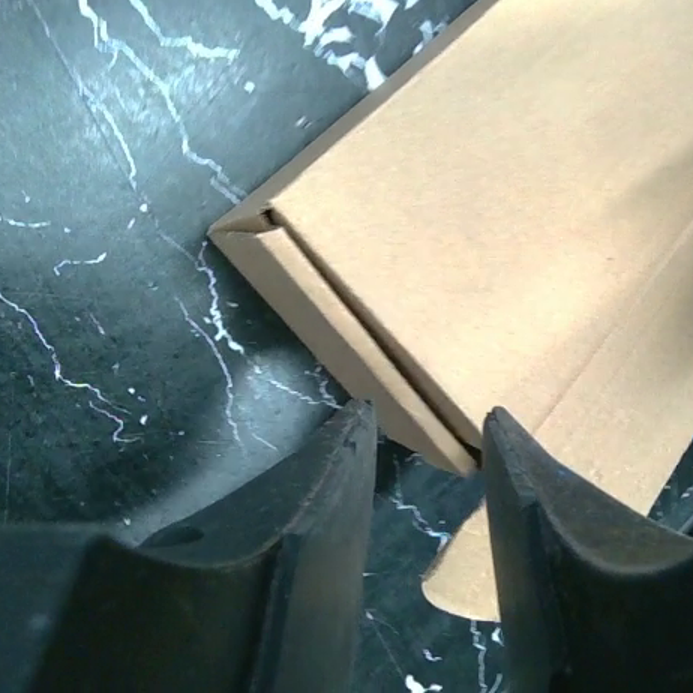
Check whether the end effector's approach axis comes within 3 cm of the box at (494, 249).
[A] Yes
[B] No
Answer: A
What forward distance along the gripper's pointing direction separates the fingertips from the box?
[A] 4.6 cm
[B] 6.7 cm
Answer: A
